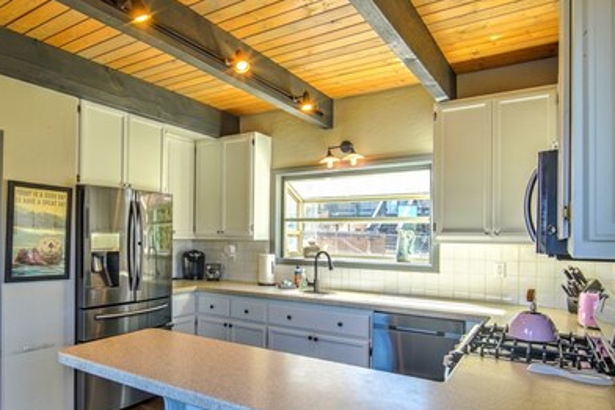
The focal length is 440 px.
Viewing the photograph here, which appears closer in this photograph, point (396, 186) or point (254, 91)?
point (254, 91)

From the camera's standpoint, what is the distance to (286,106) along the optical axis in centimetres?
352

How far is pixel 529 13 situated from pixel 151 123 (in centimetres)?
278

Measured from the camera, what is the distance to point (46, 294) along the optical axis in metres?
2.80

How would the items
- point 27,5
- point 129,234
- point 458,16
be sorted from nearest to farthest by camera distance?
point 27,5 < point 458,16 < point 129,234

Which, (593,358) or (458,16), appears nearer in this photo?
(593,358)

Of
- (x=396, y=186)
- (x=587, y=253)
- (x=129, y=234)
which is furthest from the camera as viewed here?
(x=396, y=186)

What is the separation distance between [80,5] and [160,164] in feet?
7.11

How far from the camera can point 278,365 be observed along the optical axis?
1.54 meters

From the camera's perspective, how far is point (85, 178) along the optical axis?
3.13 metres

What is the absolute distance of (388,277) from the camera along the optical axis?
12.7 feet

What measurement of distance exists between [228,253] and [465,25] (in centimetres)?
290

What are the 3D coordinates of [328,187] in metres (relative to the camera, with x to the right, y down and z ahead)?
(0.16, -0.15, 4.31)

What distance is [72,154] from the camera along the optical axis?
304 centimetres

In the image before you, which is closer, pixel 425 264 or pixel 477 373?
pixel 477 373

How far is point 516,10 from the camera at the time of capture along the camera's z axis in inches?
109

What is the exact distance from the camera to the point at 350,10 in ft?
8.51

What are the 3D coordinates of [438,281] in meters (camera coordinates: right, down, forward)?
(0.99, 0.62, 3.70)

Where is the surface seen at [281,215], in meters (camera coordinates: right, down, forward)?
(-0.29, 0.12, 4.42)

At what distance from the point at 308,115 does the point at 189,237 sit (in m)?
1.77

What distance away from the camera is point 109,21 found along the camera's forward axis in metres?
1.97

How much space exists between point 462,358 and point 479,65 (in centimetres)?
243

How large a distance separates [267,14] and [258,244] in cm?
241
